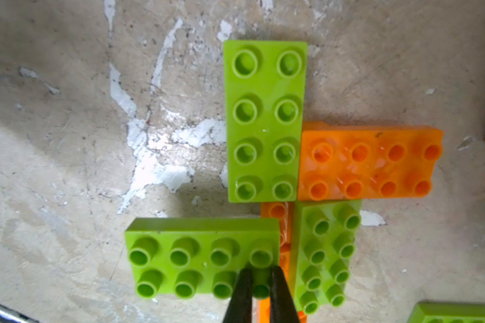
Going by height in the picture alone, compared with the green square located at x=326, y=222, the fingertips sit lower.
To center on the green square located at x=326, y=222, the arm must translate right.
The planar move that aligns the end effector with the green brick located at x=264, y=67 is 0.2 centimetres right and 7.7 centimetres up.
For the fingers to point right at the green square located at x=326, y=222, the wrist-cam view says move up.
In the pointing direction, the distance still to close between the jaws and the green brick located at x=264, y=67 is 2.7 centimetres.
